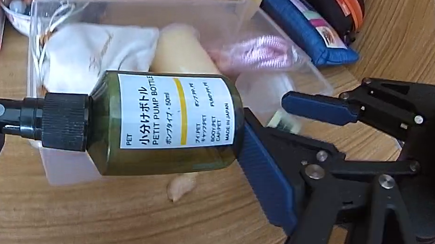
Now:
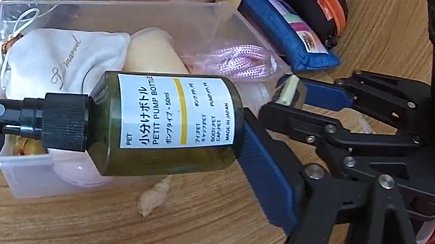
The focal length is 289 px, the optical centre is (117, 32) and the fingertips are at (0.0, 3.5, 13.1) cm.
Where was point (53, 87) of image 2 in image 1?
[91, 74]
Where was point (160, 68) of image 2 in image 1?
[187, 60]
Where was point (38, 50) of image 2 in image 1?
[75, 42]
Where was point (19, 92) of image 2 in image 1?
[57, 80]
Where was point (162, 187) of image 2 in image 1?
[191, 174]
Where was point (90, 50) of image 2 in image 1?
[124, 42]
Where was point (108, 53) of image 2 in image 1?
[140, 45]
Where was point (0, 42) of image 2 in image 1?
[37, 35]
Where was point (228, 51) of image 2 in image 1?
[252, 42]
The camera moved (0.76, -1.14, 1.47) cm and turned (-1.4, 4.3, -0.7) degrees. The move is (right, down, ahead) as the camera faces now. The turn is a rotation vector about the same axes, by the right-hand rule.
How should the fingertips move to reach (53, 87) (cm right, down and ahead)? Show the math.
Same point in image 1: (91, 74)
Lens distortion: too large to triangulate
Depth ≈ 17.3 cm
Right of the camera = (x - centre x) × depth / focal length = (53 - 117) × 17.3 / 289 = -3.8 cm
Down from the camera = (y - centre y) × depth / focal length = (87 - 32) × 17.3 / 289 = 3.3 cm
From the fingertips = (right, down, depth) - fingertips = (-3.8, 3.3, 17.3) - (0.0, 3.5, 13.1) = (-3.8, -0.2, 4.2) cm
Between the fingers? no
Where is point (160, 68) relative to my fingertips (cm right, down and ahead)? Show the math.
Same point in image 1: (187, 60)
Lens distortion: small
Without the rotation = (187, 60) rotated by (1.4, -4.3, 0.7) degrees = (164, 53)
Shift in y = 53 - 68 = -15 px
Pixels from centre = 53 - 32 = 21 px
Depth = (focal length × move down - pixels from centre × move ahead) / shift = (289 × (-1.14) - 21 × 1.47) / (-15) = (-329.46 - 30.87) / (-15) = -360.33 / (-15) = 24.0 cm
Right of the camera = (x - centre x) × depth / focal length = (160 - 117) × 24.0 / 289 = 3.6 cm
Down from the camera = (y - centre y) × depth / focal length = (68 - 32) × 24.0 / 289 = 3.0 cm
From the fingertips = (right, down, depth) - fingertips = (3.6, 3.0, 24.0) - (0.0, 3.5, 13.1) = (3.6, -0.5, 10.9) cm
Between the fingers? no
